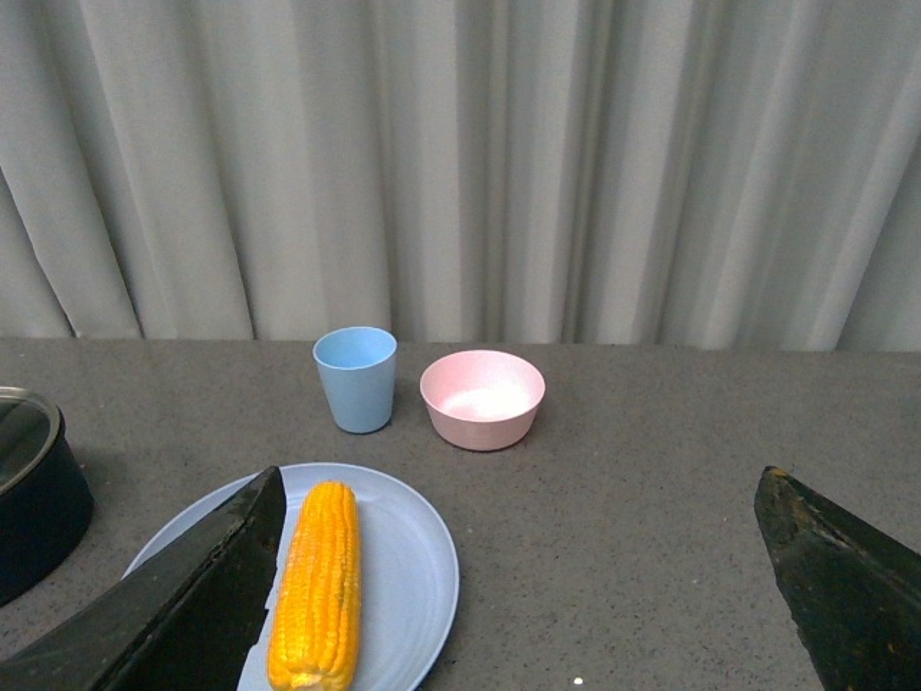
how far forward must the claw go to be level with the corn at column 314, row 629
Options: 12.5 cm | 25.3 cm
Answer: 12.5 cm
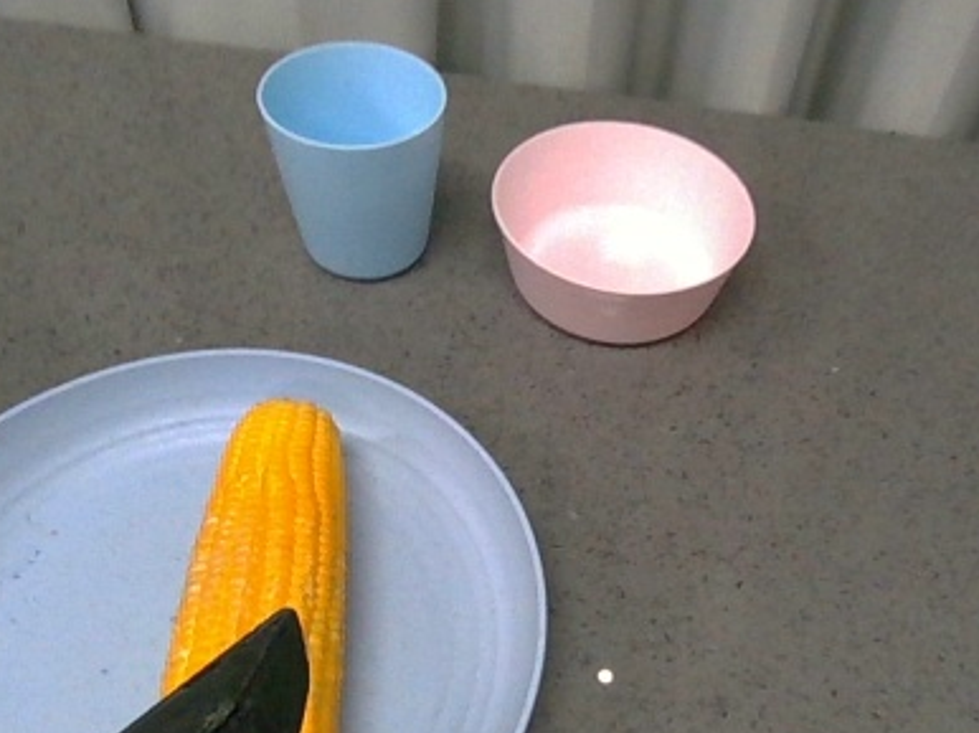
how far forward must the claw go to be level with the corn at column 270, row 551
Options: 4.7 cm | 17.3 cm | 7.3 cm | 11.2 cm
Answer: 17.3 cm
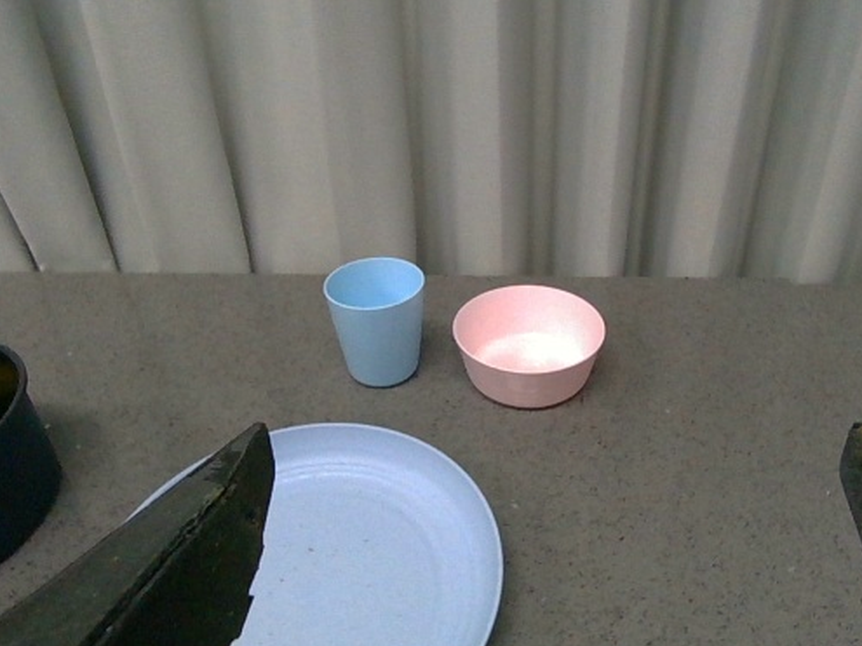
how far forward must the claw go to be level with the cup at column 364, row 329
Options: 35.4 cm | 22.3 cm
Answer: 35.4 cm
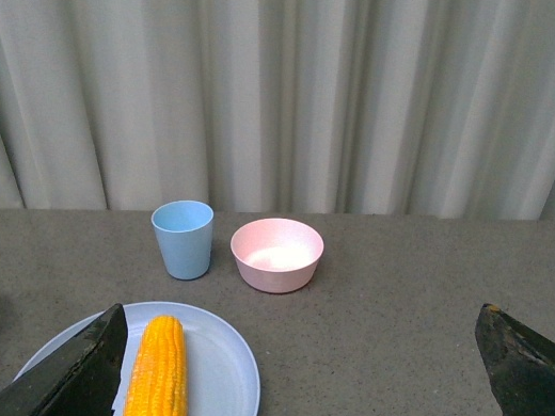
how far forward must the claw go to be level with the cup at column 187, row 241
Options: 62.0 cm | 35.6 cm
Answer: 35.6 cm
